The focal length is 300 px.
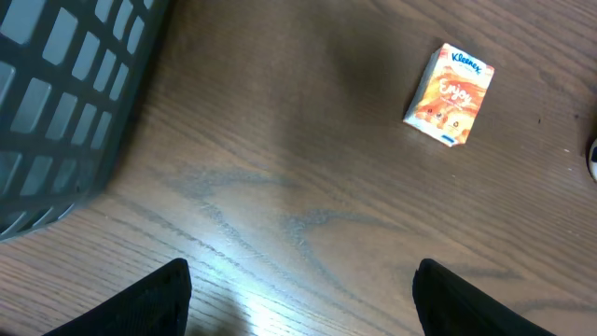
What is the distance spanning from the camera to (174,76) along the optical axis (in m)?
0.266

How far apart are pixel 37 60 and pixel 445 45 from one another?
0.279m

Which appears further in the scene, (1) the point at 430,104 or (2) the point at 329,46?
(2) the point at 329,46

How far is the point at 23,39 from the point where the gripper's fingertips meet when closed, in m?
0.149

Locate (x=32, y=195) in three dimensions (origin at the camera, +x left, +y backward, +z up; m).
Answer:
(0.144, -0.160, -0.014)

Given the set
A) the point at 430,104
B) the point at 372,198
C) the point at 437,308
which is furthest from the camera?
the point at 372,198

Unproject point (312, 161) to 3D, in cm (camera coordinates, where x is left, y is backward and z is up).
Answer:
(-1.0, -26.8, 0.6)

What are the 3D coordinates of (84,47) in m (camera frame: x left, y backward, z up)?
(0.119, -0.164, 0.066)

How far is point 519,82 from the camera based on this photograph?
28.7cm

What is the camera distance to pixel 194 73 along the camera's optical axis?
10.52 inches

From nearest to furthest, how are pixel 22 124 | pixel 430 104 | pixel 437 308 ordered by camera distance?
pixel 437 308
pixel 22 124
pixel 430 104

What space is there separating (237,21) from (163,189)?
0.539ft

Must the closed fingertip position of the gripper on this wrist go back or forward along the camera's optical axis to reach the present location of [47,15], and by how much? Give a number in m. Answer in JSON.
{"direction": "forward", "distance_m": 0.038}

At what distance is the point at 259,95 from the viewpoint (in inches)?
10.61

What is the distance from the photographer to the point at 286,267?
259 millimetres

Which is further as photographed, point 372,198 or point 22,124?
point 372,198

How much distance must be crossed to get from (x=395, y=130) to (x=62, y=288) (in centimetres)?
31.4

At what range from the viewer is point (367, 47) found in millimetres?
280

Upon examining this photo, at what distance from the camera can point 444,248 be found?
0.884ft

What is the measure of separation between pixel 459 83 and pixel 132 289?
0.267 m

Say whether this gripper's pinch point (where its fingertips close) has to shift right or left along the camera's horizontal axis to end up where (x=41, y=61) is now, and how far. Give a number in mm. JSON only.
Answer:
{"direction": "left", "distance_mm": 119}

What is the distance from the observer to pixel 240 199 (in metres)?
0.261

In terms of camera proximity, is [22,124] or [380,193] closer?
[22,124]

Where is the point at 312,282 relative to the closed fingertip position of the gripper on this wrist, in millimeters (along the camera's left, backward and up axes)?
(-11, -164, -64)

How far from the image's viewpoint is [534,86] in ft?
0.943

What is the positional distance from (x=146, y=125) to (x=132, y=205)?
0.070 metres

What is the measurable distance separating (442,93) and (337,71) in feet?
0.302
